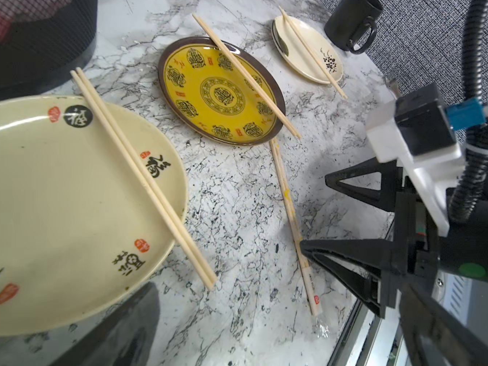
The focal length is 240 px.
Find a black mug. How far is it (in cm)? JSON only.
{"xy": [358, 10], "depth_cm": 46.9}
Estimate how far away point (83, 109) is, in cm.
19.1
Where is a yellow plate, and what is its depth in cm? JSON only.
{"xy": [210, 96], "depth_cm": 27.4}
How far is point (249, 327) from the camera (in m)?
0.188
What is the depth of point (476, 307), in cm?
33.7
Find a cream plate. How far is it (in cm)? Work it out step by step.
Location: (46, 235)
Edges: (46, 96), (46, 329)
Span in the image = 329 - 96 = 233 px
True span: about 14.4 cm
Distance from the camera = focal length * true span / span in the image = 240 * 14.4 / 233 = 14.8 cm
